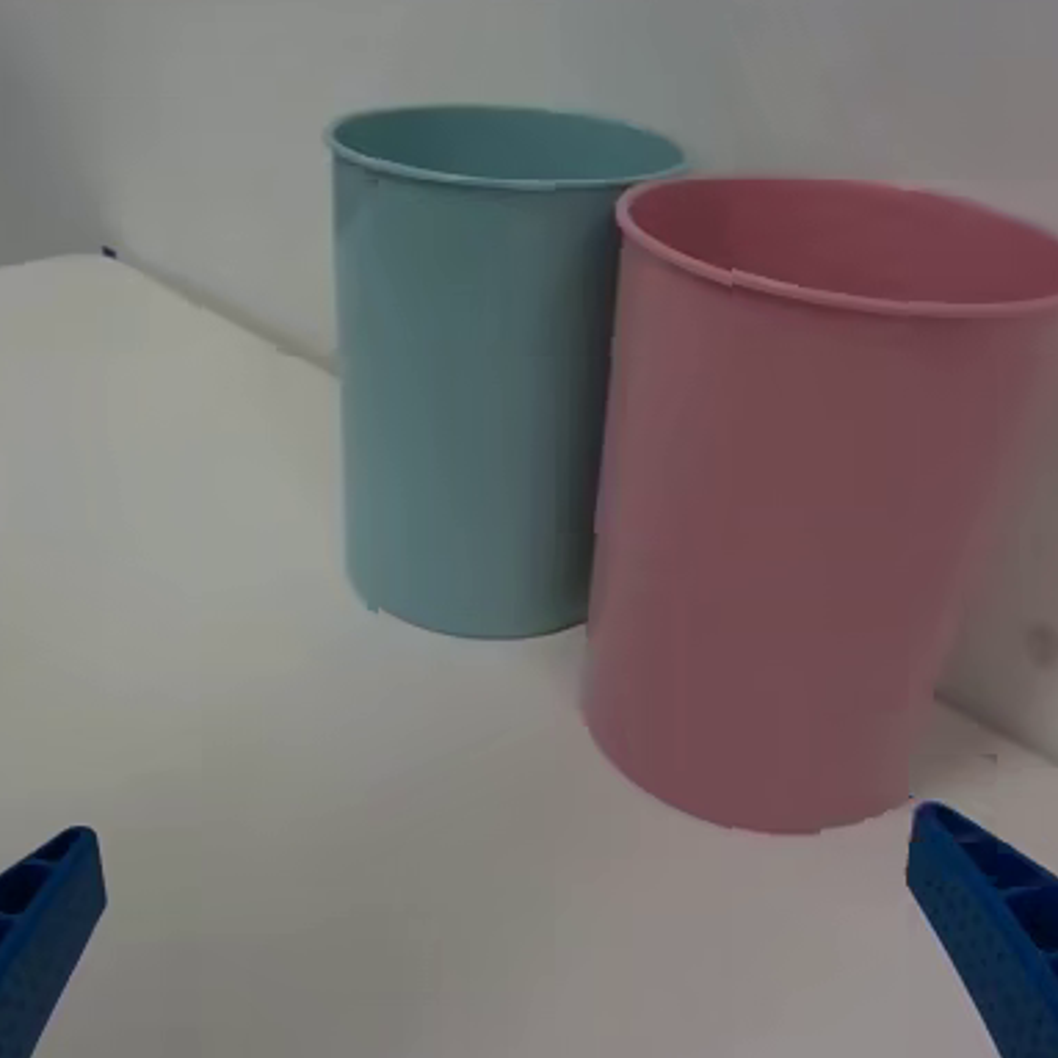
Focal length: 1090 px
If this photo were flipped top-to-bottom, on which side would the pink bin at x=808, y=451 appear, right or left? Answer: Right.
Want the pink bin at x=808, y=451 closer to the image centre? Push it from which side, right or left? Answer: Right.
